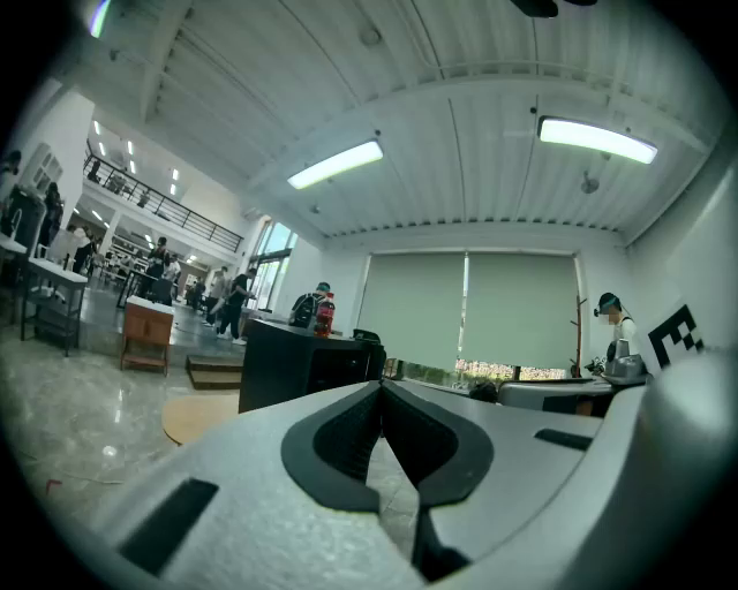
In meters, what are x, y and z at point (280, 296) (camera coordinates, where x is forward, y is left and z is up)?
(3.785, 2.147, -0.050)

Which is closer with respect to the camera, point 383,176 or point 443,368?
point 383,176

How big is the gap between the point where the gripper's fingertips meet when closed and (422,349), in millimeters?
2553

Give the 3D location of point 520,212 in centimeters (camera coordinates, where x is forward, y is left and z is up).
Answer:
(180.4, -198.1, 110.5)

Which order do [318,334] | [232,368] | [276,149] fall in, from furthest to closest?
[232,368] > [276,149] > [318,334]

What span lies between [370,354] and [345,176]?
2.146m

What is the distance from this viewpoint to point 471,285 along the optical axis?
7.721ft

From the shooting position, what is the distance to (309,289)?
11.218 feet

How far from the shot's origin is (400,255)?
9.754 feet

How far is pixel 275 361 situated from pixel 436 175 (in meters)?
2.216

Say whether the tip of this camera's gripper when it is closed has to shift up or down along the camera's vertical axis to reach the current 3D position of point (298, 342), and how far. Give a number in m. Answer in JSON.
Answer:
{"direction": "down", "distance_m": 0.082}

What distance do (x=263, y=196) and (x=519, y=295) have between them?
4078mm

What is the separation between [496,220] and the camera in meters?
2.112

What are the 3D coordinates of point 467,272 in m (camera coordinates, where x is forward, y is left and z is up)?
(2.415, -1.411, 0.330)

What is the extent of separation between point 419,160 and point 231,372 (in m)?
3.426

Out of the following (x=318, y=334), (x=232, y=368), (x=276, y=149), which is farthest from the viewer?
(x=232, y=368)

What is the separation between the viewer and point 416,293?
8.788 ft

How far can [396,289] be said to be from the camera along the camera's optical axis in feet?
9.315

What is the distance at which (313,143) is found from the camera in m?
1.467

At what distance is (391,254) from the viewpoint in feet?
9.996

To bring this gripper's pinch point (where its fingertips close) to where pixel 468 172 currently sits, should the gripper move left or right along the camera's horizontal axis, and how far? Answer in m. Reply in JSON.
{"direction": "right", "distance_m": 1.027}

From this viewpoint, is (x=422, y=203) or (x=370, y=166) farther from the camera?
(x=422, y=203)

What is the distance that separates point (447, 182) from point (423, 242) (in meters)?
1.019

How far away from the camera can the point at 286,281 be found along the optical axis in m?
3.821

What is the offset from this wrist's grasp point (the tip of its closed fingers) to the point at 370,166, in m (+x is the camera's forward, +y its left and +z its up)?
(1.626, 0.036, 1.523)

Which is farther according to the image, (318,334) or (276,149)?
(276,149)

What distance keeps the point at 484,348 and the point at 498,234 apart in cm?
163.9
